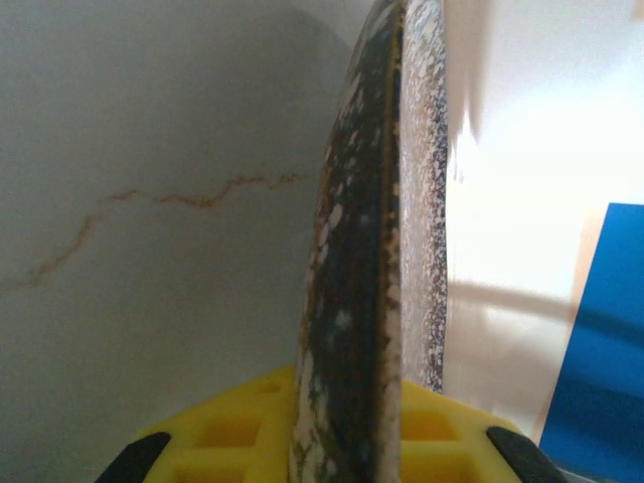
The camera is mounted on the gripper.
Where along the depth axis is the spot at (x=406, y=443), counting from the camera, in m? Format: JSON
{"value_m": 0.060}

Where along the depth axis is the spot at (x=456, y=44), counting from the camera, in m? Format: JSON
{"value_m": 0.285}

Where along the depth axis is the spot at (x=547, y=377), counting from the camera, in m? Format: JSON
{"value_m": 0.445}

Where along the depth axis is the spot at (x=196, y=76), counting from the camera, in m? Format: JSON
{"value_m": 0.083}

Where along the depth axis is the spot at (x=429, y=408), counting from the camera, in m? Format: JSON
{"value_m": 0.071}

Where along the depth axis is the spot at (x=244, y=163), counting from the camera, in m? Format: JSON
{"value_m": 0.100}

